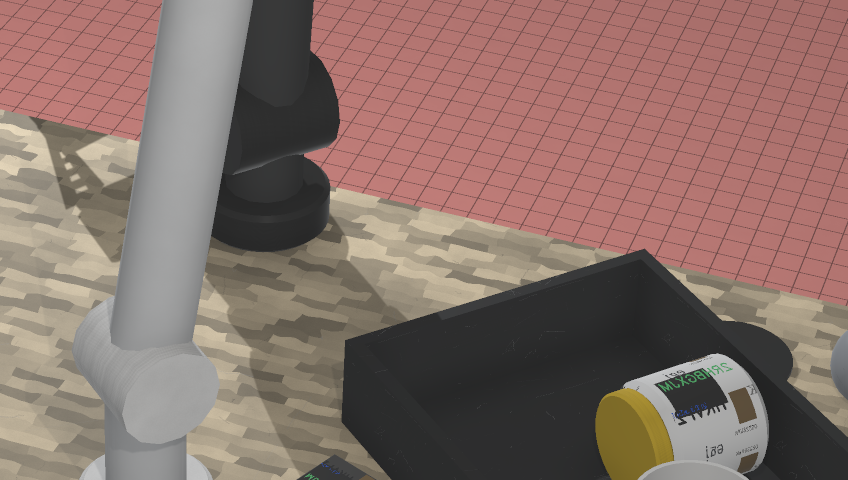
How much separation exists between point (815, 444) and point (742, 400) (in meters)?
0.060

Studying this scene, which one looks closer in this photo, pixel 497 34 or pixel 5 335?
pixel 5 335

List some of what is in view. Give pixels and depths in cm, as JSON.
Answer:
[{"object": "jar", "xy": [684, 419], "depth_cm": 198.8}]

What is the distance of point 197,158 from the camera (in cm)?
180.9

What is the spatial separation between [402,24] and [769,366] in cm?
223.3

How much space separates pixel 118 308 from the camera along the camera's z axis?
1.879 metres

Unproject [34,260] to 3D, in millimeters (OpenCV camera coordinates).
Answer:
(-306, 16, 2245)

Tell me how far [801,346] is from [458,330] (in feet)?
0.943

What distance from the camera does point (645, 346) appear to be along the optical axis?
2.185 m

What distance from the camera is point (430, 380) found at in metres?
2.109

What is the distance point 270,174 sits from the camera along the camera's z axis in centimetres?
225.0

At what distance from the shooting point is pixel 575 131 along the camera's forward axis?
401.6cm

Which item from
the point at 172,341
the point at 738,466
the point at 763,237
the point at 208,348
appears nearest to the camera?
the point at 172,341

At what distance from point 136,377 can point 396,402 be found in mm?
220

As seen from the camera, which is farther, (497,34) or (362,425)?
(497,34)

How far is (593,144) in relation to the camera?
13.093 feet

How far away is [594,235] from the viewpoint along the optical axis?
3807mm

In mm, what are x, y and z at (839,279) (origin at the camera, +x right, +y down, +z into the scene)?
(546, 52, 3753)
